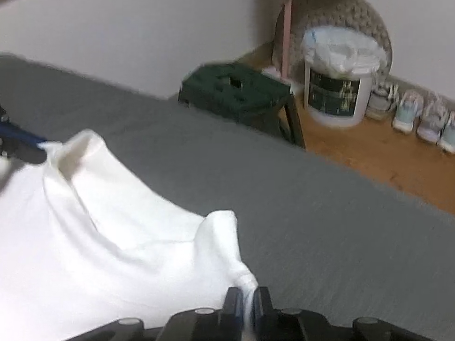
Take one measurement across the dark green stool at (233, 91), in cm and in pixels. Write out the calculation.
Physical size ≈ 29.6 cm
Opposite edges: (189, 75), (298, 115)
Apparent size = √((298 - 189)² + (115 - 75)²) = 116 px
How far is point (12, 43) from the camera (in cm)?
56.8
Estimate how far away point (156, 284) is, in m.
0.162
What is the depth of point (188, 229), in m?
0.183
